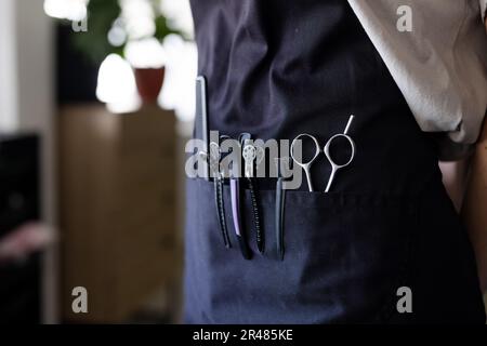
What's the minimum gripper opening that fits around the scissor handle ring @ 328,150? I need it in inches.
Measured across, the scissor handle ring @ 328,150 comes to 1.2 inches.
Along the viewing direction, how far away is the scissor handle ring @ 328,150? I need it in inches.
Along the camera's viewing axis, the scissor handle ring @ 328,150 is 37.4 inches out.
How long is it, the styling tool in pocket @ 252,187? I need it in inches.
The physical length of the styling tool in pocket @ 252,187 comes to roughly 4.9 inches.
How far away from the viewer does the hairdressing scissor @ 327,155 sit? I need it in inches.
Seen from the camera, the hairdressing scissor @ 327,155 lies at a depth of 37.3 inches.
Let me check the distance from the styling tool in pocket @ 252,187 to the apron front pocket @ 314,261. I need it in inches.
The estimated distance from the apron front pocket @ 314,261 to the styling tool in pocket @ 252,187 is 4.0 inches.
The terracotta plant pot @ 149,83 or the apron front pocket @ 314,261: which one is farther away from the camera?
Seen from the camera, of the terracotta plant pot @ 149,83 and the apron front pocket @ 314,261 the further one is the terracotta plant pot.
